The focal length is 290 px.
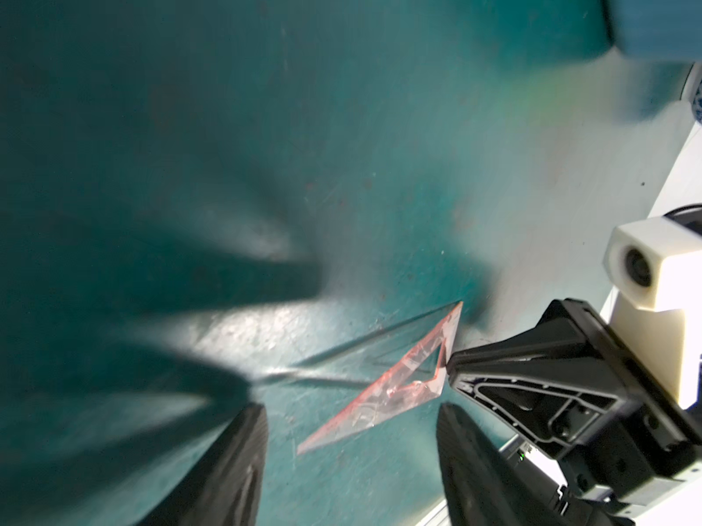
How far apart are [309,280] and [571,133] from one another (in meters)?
0.193

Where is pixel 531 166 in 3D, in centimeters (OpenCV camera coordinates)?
(10.2, -5.1, 16.4)

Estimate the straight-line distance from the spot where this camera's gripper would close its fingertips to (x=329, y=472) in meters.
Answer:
0.072

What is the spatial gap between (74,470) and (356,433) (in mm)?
110

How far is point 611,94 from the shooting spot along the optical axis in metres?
0.200

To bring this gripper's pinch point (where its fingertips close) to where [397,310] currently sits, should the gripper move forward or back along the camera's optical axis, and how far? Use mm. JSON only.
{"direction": "forward", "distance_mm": 37}

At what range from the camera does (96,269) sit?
61mm

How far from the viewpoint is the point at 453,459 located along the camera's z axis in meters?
0.080

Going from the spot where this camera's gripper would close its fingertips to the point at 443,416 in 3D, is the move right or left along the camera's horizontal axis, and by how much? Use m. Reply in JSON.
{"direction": "right", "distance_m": 0.027}

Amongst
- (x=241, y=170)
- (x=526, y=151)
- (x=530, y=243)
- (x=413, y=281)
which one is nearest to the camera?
(x=241, y=170)

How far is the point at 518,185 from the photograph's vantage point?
0.162 metres

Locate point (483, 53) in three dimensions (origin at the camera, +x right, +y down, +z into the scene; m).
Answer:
(0.049, -0.073, 0.106)

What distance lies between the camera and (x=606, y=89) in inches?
7.55

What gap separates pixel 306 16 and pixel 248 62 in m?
0.018

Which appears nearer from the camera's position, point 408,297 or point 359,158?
point 359,158

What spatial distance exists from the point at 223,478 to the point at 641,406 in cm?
20.0

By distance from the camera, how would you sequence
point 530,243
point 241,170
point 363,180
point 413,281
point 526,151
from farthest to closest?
point 530,243, point 526,151, point 413,281, point 363,180, point 241,170

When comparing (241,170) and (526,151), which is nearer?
(241,170)

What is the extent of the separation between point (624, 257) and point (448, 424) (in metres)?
0.135

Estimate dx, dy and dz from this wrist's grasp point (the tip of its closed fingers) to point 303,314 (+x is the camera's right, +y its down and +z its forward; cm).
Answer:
(-1.7, -3.2, 0.3)

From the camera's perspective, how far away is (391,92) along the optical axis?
0.088 metres

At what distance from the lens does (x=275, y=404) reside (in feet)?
0.351

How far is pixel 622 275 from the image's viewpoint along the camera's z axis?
14.8 cm

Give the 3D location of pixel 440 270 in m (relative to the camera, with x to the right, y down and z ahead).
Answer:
(0.044, 0.003, 0.143)

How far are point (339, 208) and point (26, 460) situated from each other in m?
0.092

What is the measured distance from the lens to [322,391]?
0.396 ft
